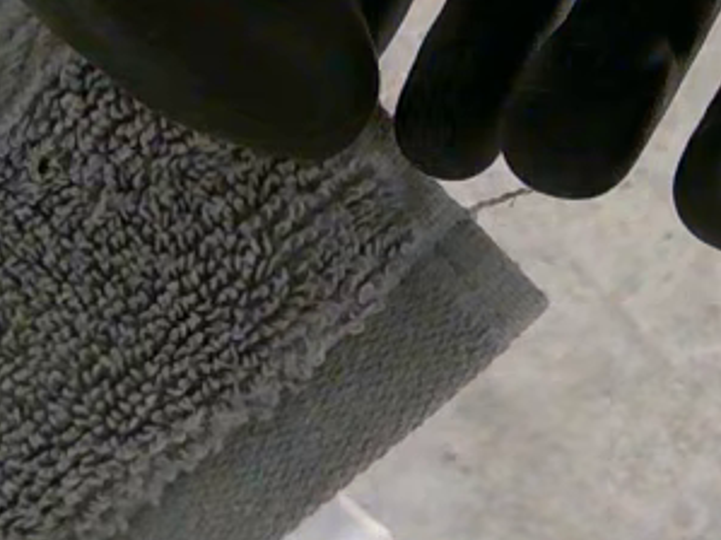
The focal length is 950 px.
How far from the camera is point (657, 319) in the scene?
742mm

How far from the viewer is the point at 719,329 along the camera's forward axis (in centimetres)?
72.9

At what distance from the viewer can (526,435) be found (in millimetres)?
790

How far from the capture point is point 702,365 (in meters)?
0.737

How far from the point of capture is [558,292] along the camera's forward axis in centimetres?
76.4

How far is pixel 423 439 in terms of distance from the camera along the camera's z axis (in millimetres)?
820

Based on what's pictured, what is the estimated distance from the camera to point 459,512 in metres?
0.820

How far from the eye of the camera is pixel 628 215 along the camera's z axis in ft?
2.415

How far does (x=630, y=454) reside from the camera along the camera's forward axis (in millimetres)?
766
